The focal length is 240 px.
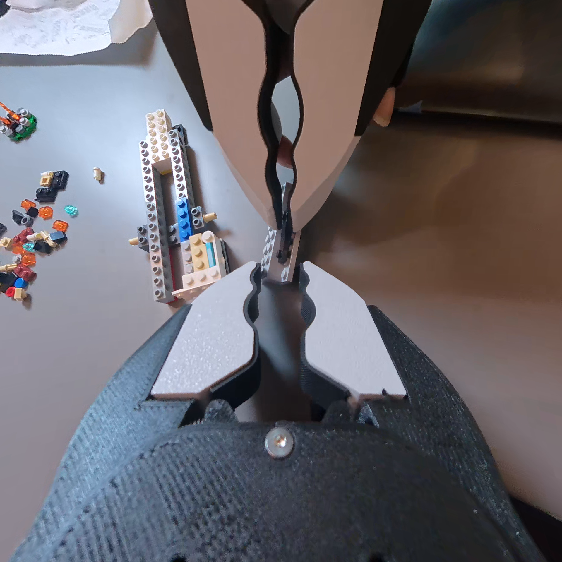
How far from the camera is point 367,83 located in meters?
0.08

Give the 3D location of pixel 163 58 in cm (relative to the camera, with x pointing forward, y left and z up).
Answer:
(22.1, 11.1, 20.9)

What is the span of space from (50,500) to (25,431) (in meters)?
0.18

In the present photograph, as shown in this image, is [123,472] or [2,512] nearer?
[123,472]

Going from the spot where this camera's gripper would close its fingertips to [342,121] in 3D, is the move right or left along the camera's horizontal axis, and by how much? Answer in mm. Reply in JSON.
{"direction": "right", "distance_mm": 24}

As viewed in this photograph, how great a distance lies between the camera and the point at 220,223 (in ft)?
0.55

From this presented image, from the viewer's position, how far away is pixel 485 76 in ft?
0.47

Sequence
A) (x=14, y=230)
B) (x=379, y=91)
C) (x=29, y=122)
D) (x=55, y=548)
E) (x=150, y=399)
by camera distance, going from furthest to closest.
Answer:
1. (x=29, y=122)
2. (x=14, y=230)
3. (x=379, y=91)
4. (x=150, y=399)
5. (x=55, y=548)

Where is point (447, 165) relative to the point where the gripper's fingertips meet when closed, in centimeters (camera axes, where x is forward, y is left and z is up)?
(0.5, -10.5, 6.4)

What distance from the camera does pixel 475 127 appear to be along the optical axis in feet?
0.50

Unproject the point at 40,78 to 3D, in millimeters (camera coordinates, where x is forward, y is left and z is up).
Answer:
(247, 251, 211)

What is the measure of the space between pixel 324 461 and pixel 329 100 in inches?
4.36

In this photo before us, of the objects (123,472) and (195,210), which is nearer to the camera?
(123,472)

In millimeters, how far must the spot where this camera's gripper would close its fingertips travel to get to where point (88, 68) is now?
297

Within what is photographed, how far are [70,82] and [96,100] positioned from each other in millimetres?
48

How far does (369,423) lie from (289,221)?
0.336 ft

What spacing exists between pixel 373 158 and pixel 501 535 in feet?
0.57

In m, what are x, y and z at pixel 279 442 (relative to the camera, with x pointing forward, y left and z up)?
(0.052, 0.000, -0.036)

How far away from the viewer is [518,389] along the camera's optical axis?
116mm

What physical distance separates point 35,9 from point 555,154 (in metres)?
0.51

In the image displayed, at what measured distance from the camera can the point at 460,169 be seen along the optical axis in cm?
14.7

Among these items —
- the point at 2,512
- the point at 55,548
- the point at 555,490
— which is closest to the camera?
the point at 55,548

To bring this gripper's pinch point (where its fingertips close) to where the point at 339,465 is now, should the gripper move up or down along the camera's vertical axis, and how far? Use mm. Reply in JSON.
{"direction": "down", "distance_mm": 45}

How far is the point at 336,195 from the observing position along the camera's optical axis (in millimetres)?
158

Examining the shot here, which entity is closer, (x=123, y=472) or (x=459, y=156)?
(x=123, y=472)

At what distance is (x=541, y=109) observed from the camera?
0.444 ft

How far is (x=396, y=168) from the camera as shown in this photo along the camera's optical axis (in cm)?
15.5
